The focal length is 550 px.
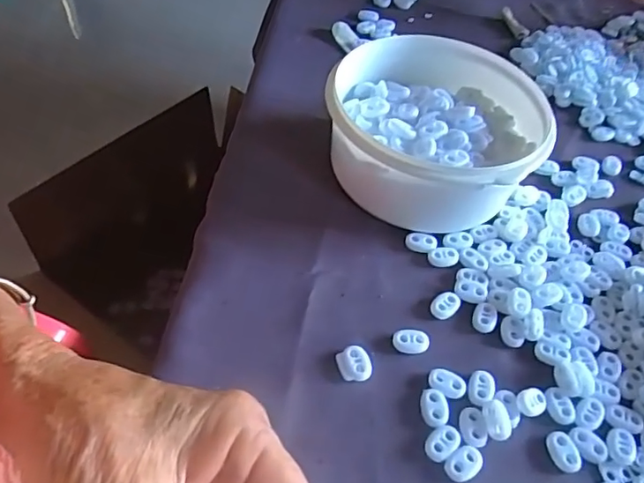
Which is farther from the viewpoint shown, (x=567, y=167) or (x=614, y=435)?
(x=567, y=167)

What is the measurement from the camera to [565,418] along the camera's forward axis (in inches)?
12.82

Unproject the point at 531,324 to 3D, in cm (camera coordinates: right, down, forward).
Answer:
(13.7, 5.4, 36.1)

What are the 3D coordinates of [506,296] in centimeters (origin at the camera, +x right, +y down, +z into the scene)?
(12.4, 3.7, 37.3)

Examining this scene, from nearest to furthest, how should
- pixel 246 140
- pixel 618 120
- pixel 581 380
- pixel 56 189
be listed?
pixel 581 380, pixel 246 140, pixel 618 120, pixel 56 189

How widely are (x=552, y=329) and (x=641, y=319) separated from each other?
6.2 cm

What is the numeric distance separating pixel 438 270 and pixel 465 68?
176mm

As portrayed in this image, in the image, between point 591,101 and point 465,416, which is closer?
point 465,416

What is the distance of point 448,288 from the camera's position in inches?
14.92

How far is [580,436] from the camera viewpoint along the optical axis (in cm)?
31.8

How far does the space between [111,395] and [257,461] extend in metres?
0.05

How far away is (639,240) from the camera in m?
0.42

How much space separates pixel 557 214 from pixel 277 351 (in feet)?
0.79

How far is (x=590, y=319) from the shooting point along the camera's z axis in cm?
37.0

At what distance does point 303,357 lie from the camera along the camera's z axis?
34.0 centimetres

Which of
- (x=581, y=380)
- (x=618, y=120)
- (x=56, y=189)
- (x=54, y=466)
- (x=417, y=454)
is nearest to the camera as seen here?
(x=54, y=466)

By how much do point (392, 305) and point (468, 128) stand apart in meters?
0.14

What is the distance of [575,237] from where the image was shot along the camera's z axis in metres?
0.42

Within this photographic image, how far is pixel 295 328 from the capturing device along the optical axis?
0.35 metres

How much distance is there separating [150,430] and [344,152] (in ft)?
0.84

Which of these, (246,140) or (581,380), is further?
(246,140)

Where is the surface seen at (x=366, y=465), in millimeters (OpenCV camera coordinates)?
(24, 122, 301)

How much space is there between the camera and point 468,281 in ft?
1.26
